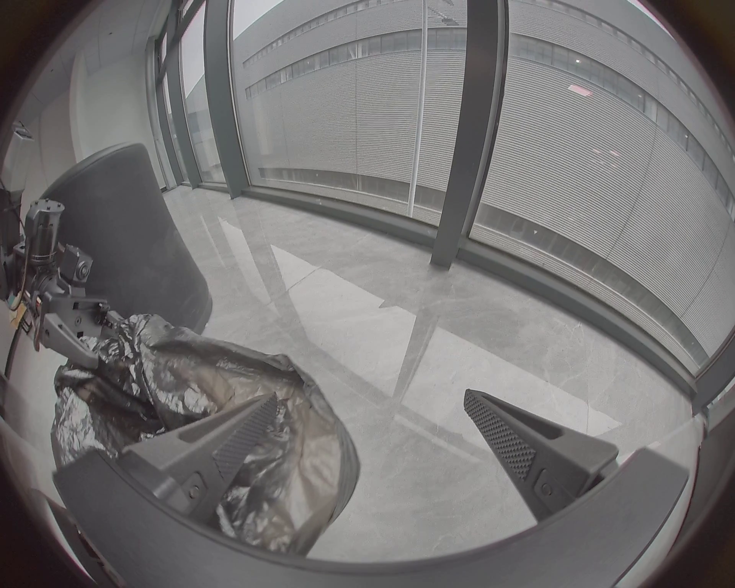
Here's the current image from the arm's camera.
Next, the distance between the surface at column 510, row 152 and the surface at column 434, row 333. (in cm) Roughly 49.9 cm
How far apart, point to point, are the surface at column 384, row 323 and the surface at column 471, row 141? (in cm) Roughly 45.7 cm
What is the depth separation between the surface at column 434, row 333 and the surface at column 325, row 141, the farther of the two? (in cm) Roughly 28.2 cm
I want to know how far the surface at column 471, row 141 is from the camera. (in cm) Roughly 34.0 cm
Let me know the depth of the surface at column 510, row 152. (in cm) Roughly 36.5 cm
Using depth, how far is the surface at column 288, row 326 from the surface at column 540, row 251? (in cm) Roughly 71.9 cm
